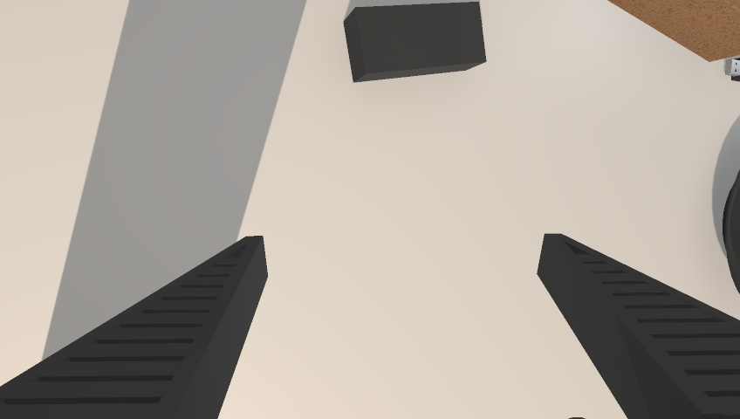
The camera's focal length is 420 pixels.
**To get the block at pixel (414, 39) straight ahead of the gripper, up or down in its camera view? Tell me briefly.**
Up, toward the block at pixel (414, 39).

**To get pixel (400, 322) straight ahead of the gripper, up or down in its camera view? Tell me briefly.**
Down, toward pixel (400, 322).

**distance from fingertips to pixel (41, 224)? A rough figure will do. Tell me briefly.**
Estimated at 18 centimeters.

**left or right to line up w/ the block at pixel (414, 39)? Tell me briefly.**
Right for the block at pixel (414, 39).

